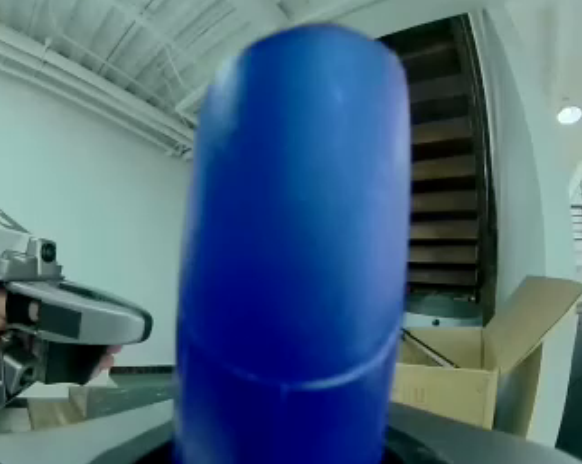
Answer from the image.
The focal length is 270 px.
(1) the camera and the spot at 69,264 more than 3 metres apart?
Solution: no
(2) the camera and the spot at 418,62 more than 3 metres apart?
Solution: no
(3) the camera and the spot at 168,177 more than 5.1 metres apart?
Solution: no
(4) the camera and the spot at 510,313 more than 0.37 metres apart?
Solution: yes
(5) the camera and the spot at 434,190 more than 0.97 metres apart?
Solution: yes
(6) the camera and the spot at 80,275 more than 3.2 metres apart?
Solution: no
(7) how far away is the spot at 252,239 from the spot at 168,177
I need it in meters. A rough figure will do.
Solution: 3.0
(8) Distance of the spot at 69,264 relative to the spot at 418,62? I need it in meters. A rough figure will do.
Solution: 3.0
